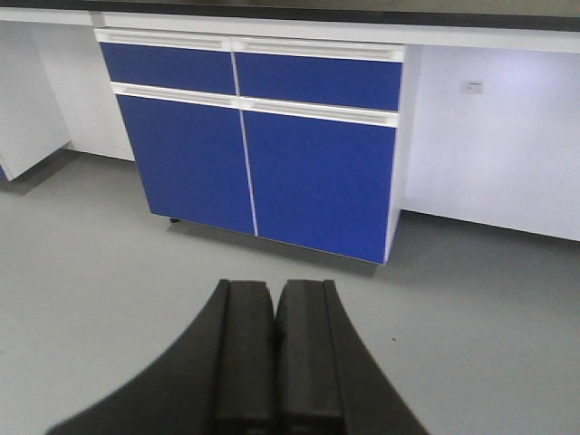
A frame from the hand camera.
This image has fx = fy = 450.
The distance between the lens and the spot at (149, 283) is 1.44 metres.
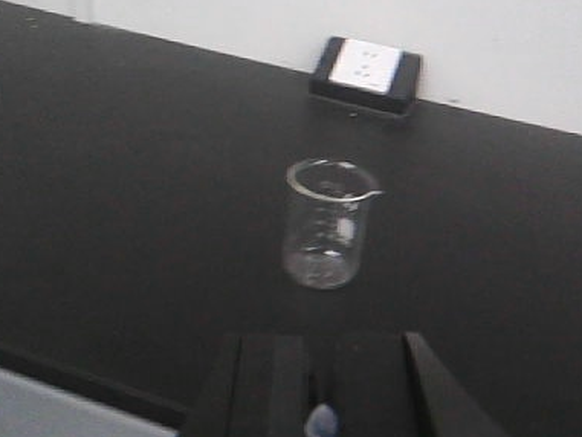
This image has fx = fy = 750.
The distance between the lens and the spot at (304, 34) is 1.14 metres.
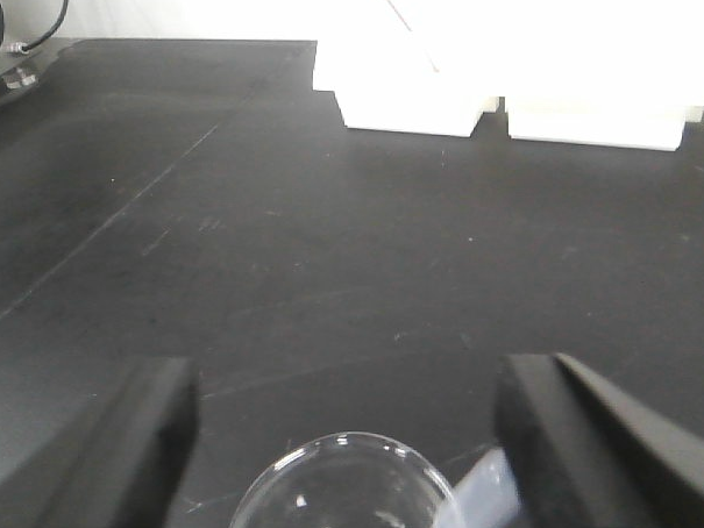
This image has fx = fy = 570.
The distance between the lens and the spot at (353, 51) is 0.52 metres.
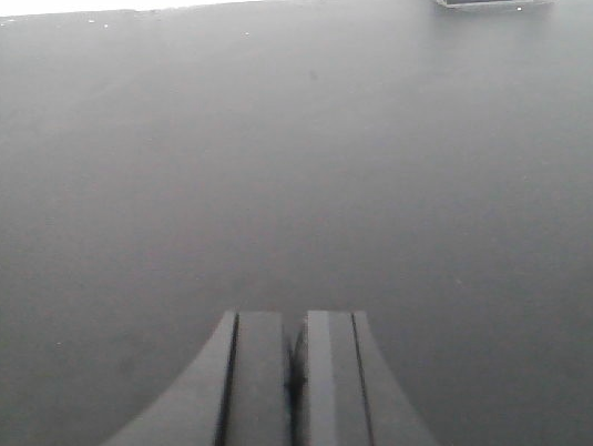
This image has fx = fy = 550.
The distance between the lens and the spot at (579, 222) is 0.36 metres.
